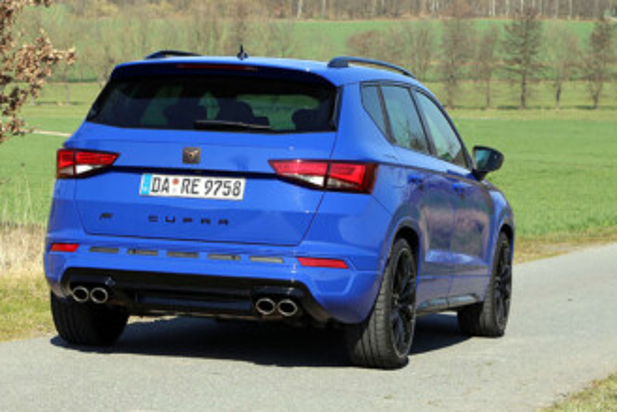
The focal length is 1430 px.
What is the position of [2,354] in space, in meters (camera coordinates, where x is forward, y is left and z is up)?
(8.89, 1.91, -0.93)

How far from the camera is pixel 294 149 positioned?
8.25 meters

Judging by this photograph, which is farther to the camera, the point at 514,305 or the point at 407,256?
the point at 514,305

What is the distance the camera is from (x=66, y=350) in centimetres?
920

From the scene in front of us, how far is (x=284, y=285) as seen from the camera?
8166 mm

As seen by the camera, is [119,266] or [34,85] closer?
[119,266]

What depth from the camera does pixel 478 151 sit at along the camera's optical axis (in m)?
10.9

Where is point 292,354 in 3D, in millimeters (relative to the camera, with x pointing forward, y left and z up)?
(9597, 108, -999)

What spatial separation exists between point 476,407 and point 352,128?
1823 mm

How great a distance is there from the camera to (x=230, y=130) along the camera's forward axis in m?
8.41

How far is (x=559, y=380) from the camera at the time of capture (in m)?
8.91

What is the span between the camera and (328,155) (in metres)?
8.25

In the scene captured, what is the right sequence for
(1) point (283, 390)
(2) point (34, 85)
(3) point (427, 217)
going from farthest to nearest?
(2) point (34, 85) > (3) point (427, 217) > (1) point (283, 390)

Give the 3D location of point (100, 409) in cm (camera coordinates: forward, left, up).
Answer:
(705, 103, -101)

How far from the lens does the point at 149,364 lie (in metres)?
8.71

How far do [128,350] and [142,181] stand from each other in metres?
1.43

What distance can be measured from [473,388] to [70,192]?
2675 mm

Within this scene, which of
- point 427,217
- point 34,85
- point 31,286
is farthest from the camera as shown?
point 34,85

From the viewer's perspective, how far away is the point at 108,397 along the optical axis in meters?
7.39

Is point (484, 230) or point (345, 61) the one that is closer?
point (345, 61)

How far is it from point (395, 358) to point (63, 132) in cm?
7195

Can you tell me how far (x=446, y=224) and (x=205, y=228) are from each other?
224cm

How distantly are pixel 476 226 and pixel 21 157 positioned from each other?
5054 cm
